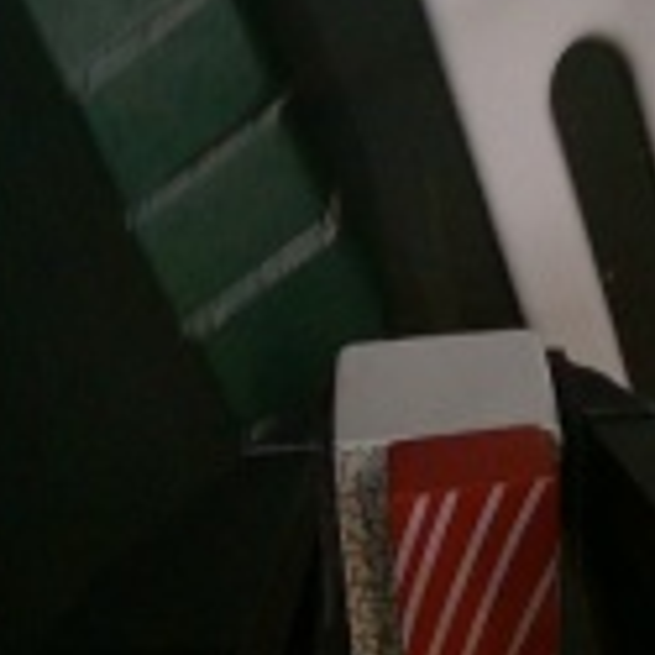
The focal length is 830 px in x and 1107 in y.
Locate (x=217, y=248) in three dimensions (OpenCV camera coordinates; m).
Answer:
(-0.023, -0.013, 0.178)

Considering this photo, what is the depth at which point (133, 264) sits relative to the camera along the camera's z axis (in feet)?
0.744

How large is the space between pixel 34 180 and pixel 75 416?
0.049 meters

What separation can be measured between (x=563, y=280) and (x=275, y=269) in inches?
3.32

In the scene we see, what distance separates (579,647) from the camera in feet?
0.785

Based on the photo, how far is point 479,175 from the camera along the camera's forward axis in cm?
21.4

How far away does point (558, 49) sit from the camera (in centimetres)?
20.5

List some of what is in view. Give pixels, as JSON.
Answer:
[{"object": "salmon sushi", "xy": [468, 652]}]

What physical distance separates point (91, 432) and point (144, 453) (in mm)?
15

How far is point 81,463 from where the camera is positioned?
0.239 metres

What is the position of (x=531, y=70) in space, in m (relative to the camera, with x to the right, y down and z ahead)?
(0.053, -0.050, 0.207)

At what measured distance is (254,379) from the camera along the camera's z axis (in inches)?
7.29

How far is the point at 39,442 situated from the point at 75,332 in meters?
0.027

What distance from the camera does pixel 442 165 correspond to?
214 mm

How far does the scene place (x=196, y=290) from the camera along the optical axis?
0.181 m
